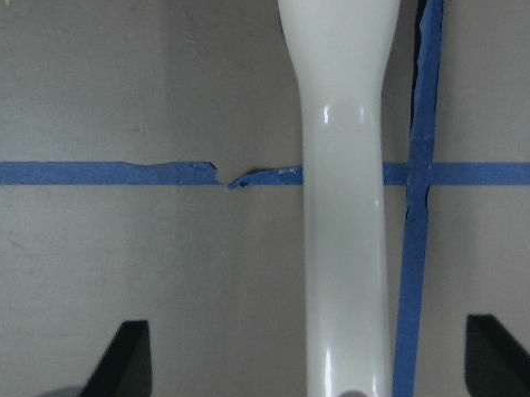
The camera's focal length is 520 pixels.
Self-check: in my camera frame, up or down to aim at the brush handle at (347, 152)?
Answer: Up.
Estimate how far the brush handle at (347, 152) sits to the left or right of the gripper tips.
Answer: Right by 1.1cm.
